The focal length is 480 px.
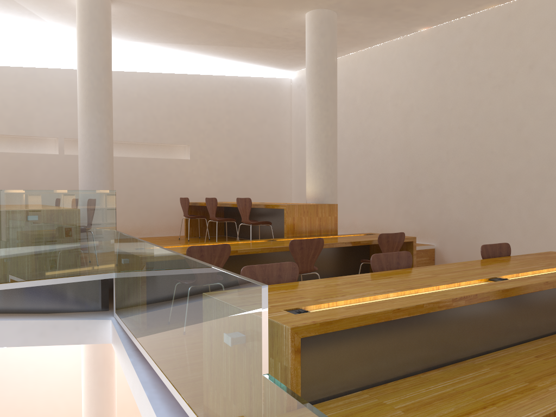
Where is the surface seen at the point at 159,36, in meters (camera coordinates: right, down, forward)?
(-1.86, -2.70, 7.55)

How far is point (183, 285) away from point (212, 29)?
565cm

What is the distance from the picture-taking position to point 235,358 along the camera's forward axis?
1927 millimetres

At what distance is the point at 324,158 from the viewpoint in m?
6.38

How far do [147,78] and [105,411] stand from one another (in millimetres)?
5299

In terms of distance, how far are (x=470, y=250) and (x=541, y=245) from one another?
959mm

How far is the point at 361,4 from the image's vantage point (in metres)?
6.16

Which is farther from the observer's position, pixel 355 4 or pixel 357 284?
pixel 355 4

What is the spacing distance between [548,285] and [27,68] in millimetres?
7515

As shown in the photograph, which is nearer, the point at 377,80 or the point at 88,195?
the point at 88,195

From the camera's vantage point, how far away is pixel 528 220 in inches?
226

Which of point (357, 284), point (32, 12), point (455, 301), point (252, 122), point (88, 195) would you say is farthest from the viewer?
point (252, 122)

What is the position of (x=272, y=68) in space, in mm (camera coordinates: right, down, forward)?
(-102, -2768, 9495)

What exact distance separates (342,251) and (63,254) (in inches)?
125

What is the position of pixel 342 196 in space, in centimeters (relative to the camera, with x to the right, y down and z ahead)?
(115, -22, 861)

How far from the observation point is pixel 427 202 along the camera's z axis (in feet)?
22.9

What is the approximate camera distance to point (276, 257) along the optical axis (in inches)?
213

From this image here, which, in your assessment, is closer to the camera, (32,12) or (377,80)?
(32,12)

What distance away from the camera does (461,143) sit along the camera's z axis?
648cm

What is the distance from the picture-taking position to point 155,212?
8442 mm

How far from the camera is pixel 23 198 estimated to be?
404cm

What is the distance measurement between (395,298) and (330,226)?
11.9 feet

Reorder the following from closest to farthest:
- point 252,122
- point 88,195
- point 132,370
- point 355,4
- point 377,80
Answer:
1. point 132,370
2. point 88,195
3. point 355,4
4. point 377,80
5. point 252,122
